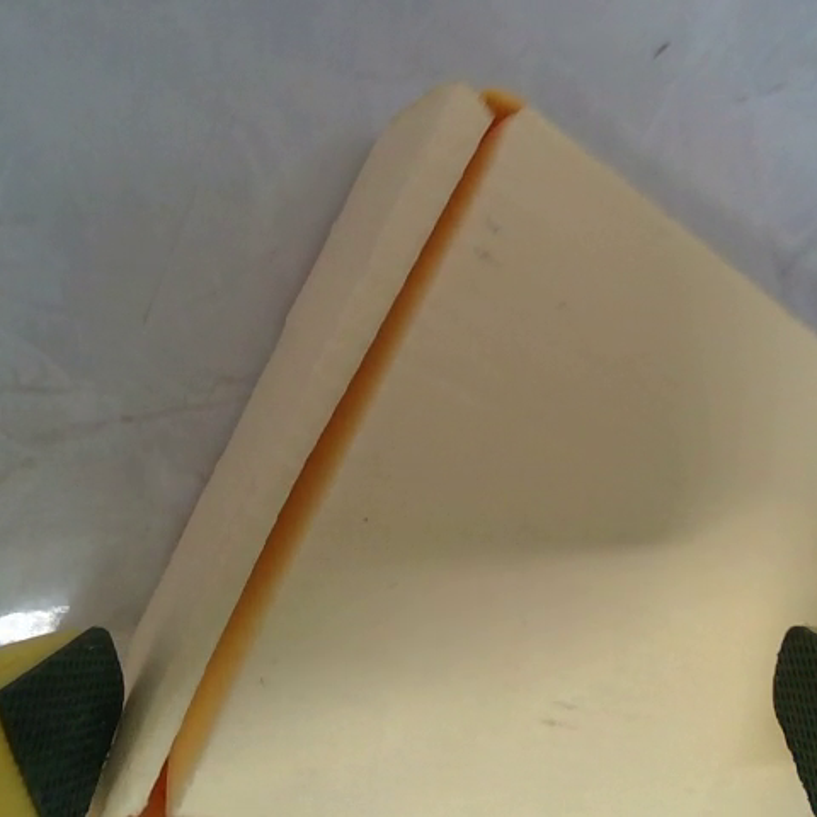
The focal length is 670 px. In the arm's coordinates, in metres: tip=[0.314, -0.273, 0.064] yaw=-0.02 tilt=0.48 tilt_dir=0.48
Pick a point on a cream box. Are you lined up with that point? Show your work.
Cream box: at (586, 479)
Spot straight below the gripper: (388, 591)
Error right in the picture ~ 0.039 m
Error up in the picture ~ 0.014 m
Picture right, in the arm's axes = (cos(yaw), sin(yaw)) = (cos(-0.02), sin(-0.02)) = (1.000, -0.020)
Picture up, in the arm's axes = (-sin(yaw), cos(yaw)) = (0.020, 1.000)
Move = error right * picture right + error up * picture up = 0.039 * (1.000, -0.020) + 0.014 * (0.020, 1.000) = (0.039, 0.013) m
New position = tip + move = (0.314, -0.273) + (0.039, 0.013) = (0.353, -0.260) m
Distance to move = sqrt(0.039**2 + 0.013**2) = 0.041 m
Lined up (within 0.02 m)? 0.041 >= 0.02, so no
